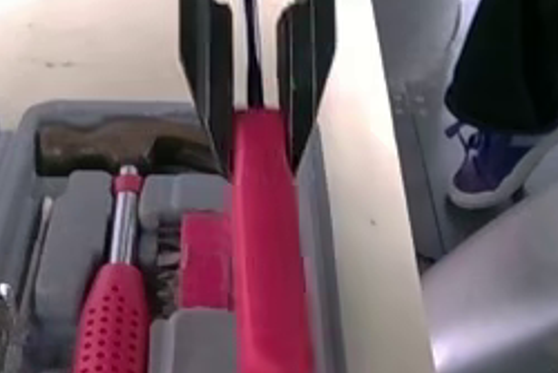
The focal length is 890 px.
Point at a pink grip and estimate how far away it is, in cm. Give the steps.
Position in the image: (268, 278)
Endpoints: (233, 256), (300, 251)
Size in the image = √((300 − 233)² + (256 − 251)²) = 67 px
Physical size ≈ 1.8 cm
Distance from the camera = focal length × physical size / size in the image = 890 × 1.8 / 67 = 23.9 cm
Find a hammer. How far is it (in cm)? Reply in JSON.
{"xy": [155, 144], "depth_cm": 33.1}
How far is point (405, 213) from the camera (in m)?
0.335
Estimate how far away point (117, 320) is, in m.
0.265
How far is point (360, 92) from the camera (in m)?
0.392
